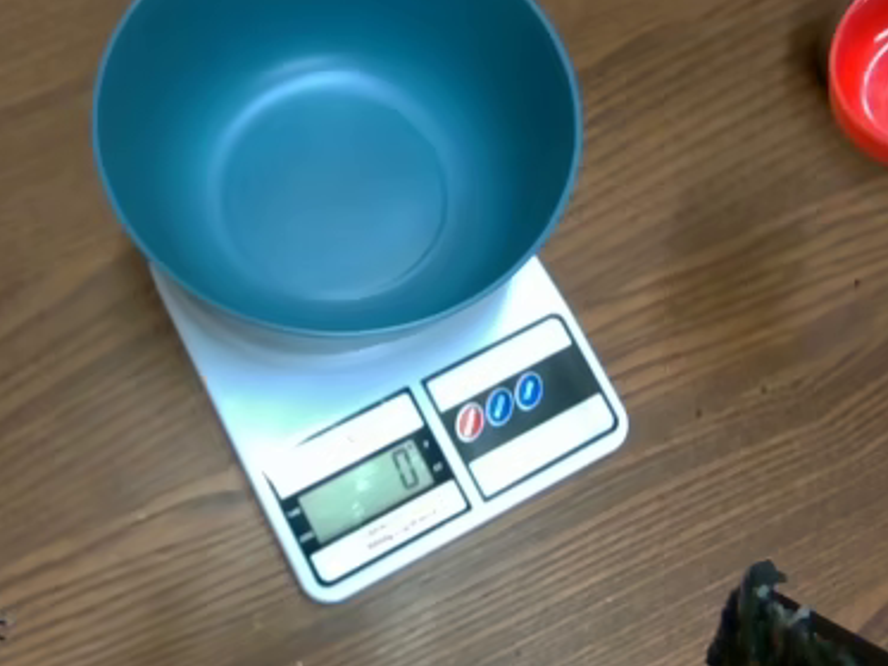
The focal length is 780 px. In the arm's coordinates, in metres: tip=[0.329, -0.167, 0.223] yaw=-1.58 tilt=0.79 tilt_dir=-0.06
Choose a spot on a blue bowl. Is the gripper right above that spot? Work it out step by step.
Blue bowl: at (341, 108)
Where the gripper would land: (328, 617)
Error right in the image ~ 0.001 m
Error up in the image ~ 0.209 m
Image right, in the arm's axes = (cos(yaw), sin(yaw)) = (cos(-1.58), sin(-1.58)) = (-0.009, -1.000)
Image up, in the arm's axes = (-sin(yaw), cos(yaw)) = (1.000, -0.009)
Move = error right * image right + error up * image up = 0.001 * (-0.009, -1.000) + 0.209 * (1.000, -0.009) = (0.209, -0.003) m
Target = tip + move = (0.329, -0.167) + (0.209, -0.003) = (0.538, -0.170) m
Distance to move = sqrt(0.209**2 + (-0.003)**2) = 0.209 m
Lined up (within 0.02 m)? 0.209 >= 0.02, so no
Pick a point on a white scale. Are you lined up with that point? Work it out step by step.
White scale: at (398, 434)
Where the gripper would land: (328, 617)
Error right in the image ~ 0.027 m
Error up in the image ~ 0.071 m
Image right, in the arm's axes = (cos(yaw), sin(yaw)) = (cos(-1.58), sin(-1.58)) = (-0.009, -1.000)
Image up, in the arm's axes = (-sin(yaw), cos(yaw)) = (1.000, -0.009)
Move = error right * image right + error up * image up = 0.027 * (-0.009, -1.000) + 0.071 * (1.000, -0.009) = (0.071, -0.028) m
Target = tip + move = (0.329, -0.167) + (0.071, -0.028) = (0.400, -0.195) m
Distance to move = sqrt(0.071**2 + (-0.028)**2) = 0.076 m
Lined up (within 0.02 m)? 0.076 >= 0.02, so no
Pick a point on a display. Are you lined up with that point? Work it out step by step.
Display: at (389, 479)
Where the gripper would land: (328, 617)
Error right in the image ~ 0.024 m
Error up in the image ~ 0.053 m
Image right, in the arm's axes = (cos(yaw), sin(yaw)) = (cos(-1.58), sin(-1.58)) = (-0.009, -1.000)
Image up, in the arm's axes = (-sin(yaw), cos(yaw)) = (1.000, -0.009)
Move = error right * image right + error up * image up = 0.024 * (-0.009, -1.000) + 0.053 * (1.000, -0.009) = (0.053, -0.024) m
Target = tip + move = (0.329, -0.167) + (0.053, -0.024) = (0.382, -0.191) m
Distance to move = sqrt(0.053**2 + (-0.024)**2) = 0.058 m
Lined up (within 0.02 m)? 0.058 >= 0.02, so no
